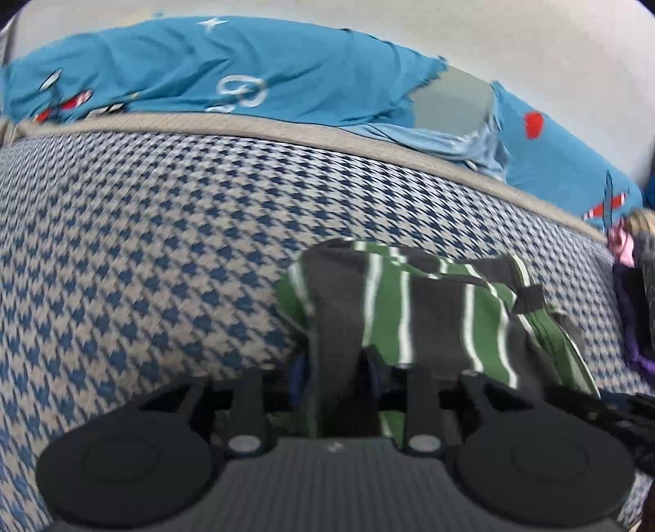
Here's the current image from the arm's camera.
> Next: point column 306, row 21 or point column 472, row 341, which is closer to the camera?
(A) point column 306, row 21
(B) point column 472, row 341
B
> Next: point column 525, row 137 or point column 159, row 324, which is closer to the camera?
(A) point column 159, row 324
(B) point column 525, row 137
A
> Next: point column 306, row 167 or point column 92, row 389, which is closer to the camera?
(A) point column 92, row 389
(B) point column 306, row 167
A
